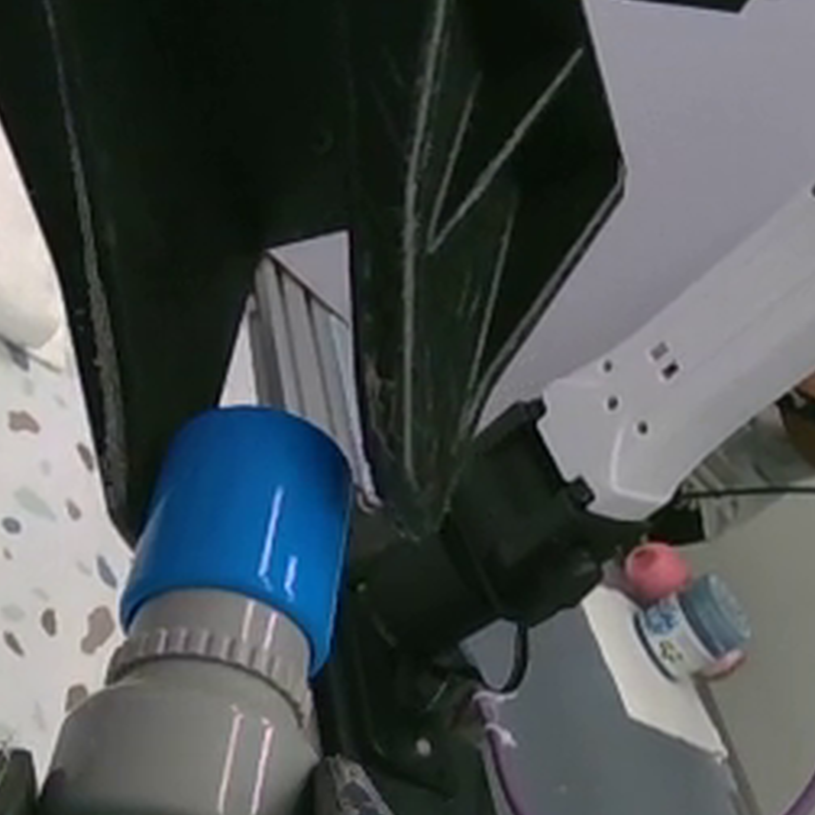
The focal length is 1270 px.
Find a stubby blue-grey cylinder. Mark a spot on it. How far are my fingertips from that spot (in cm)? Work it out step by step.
Where the fingertips would meet: pixel (170, 778), depth ≈ 14.8 cm
Stubby blue-grey cylinder: pixel (253, 493), depth ≈ 16.1 cm
Forward = object depth − fingertip depth = 16.1 − 14.8 = 1.3 cm
Right of the fingertips ≈ 1.0 cm
Down from the fingertips ≈ -3.4 cm
Straight-line distance = √(forward² + right² + down²) = √(1.3² + 1.0² + (-3.4)²) = 3.8 cm
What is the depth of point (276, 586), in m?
0.15
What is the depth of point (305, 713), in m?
0.15
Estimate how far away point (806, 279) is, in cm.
48.8
